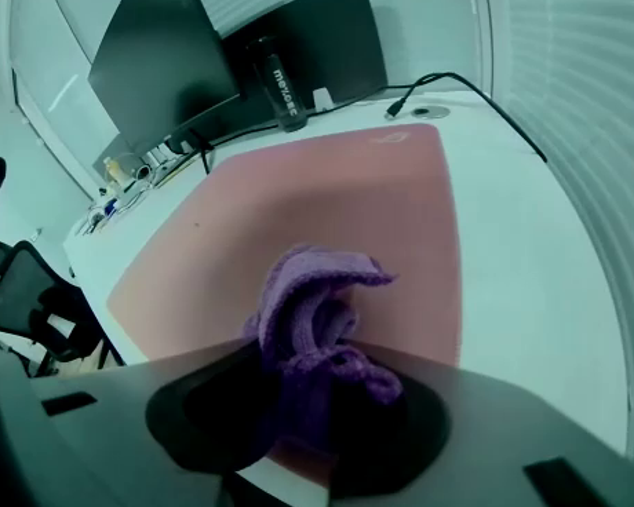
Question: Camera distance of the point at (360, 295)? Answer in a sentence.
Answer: From the viewpoint of this photo, the point at (360, 295) is 151mm away.

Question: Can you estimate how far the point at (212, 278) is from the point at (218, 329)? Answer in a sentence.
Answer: The distance of the point at (218, 329) from the point at (212, 278) is about 61mm.

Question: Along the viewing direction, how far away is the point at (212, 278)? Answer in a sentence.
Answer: Along the camera's viewing axis, the point at (212, 278) is 201mm out.

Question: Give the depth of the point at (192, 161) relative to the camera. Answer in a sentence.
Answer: The distance from the camera to the point at (192, 161) is 562mm.

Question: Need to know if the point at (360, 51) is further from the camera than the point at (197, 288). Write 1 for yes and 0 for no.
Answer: 1

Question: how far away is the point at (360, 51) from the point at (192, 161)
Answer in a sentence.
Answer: The 3D distance between the point at (192, 161) and the point at (360, 51) comes to 563mm.

